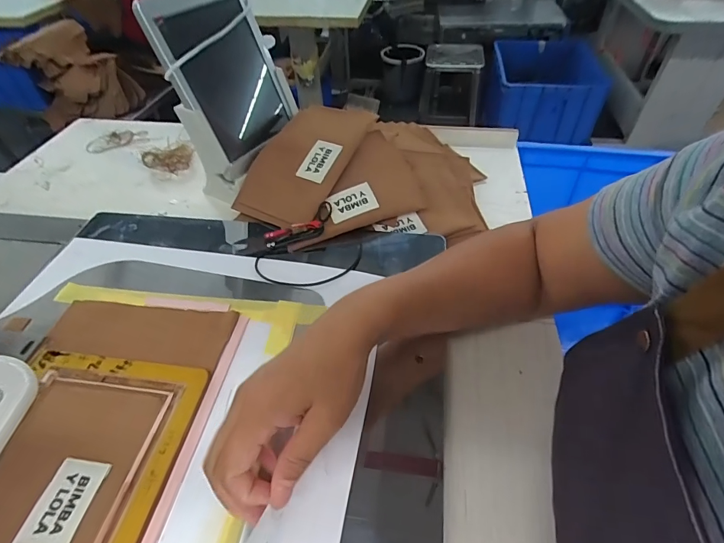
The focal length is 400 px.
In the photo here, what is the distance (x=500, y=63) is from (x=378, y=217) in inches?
62.30

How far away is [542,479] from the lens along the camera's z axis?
0.302 metres

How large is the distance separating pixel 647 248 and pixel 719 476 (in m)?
0.144

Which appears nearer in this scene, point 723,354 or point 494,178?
point 723,354

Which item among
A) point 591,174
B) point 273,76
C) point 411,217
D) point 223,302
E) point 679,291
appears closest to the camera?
point 679,291

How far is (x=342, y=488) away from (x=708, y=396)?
22.7 cm

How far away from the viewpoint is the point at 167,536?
0.920 ft

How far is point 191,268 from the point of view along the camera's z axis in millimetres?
447

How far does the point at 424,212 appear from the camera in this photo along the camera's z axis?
49.1 centimetres

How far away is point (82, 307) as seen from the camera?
414mm

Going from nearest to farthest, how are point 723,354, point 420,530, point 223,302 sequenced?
point 723,354, point 420,530, point 223,302

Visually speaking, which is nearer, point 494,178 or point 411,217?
point 411,217

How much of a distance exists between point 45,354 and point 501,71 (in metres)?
1.914

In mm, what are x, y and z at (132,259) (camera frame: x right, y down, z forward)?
(-264, -13, 456)

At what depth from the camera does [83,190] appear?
59.4 centimetres

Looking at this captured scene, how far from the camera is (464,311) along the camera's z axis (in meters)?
0.361

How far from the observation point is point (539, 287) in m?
0.371

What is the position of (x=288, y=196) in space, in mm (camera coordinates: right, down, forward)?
(-93, -95, 502)

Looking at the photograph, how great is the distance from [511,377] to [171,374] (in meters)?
0.307

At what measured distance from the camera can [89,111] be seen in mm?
1534

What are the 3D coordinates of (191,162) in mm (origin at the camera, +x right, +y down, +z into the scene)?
(-273, -174, 637)

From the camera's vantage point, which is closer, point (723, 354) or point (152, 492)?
point (723, 354)

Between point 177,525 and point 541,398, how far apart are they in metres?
0.305
